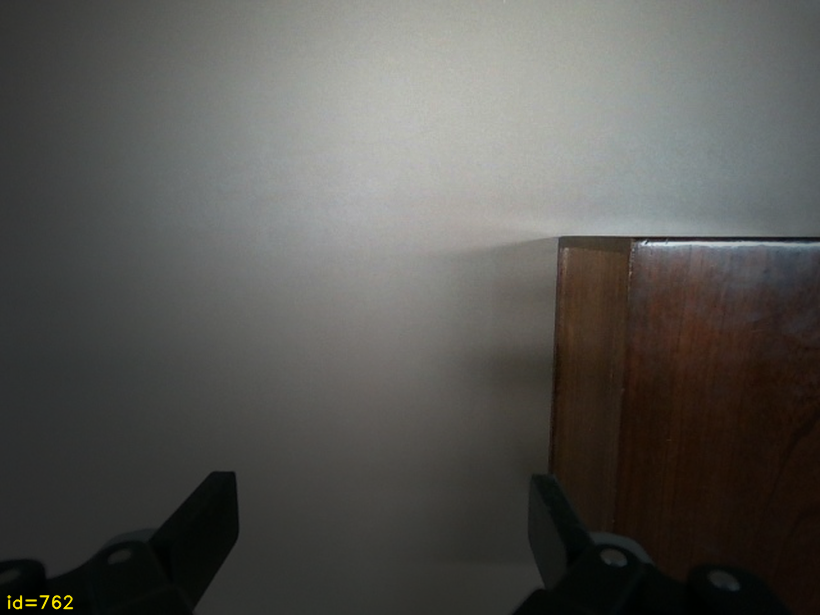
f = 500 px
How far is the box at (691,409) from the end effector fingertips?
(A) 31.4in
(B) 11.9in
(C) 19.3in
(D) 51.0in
B
